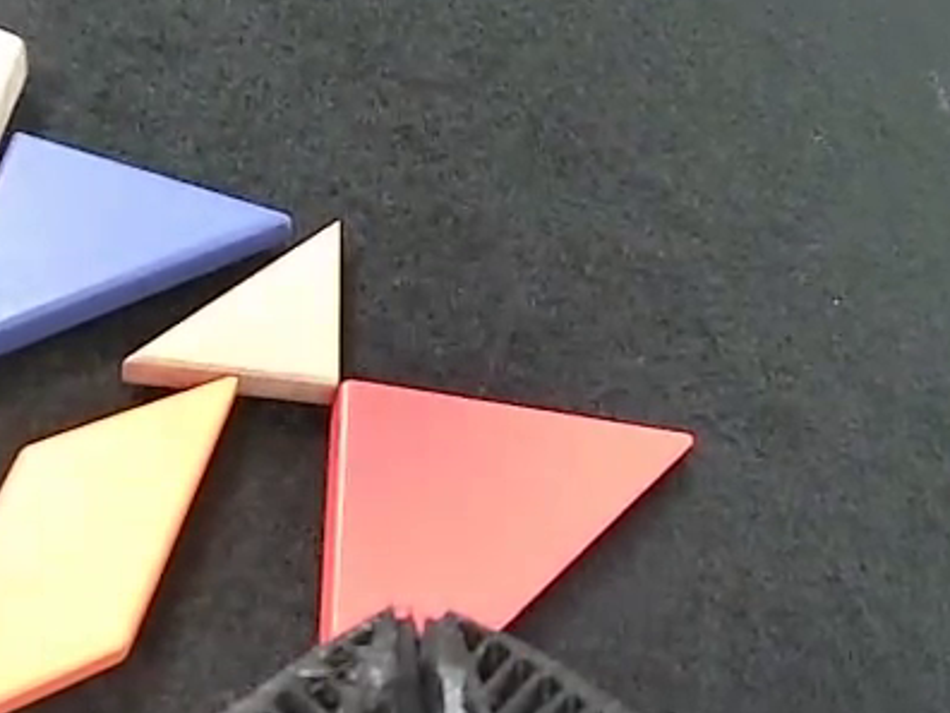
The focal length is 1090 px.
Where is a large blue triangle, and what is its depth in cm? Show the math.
Position in the image: (77, 250)
Edges: (39, 136), (108, 313)
Span in the image = √((108 − 39)² + (313 − 136)²) = 190 px
Physical span ≈ 3.2 cm
Depth = focal length × physical span ÷ span in the image = 1090 × 3.2 ÷ 190 = 18.4 cm
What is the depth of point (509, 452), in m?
0.185
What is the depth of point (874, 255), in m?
0.243
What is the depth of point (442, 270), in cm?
20.3
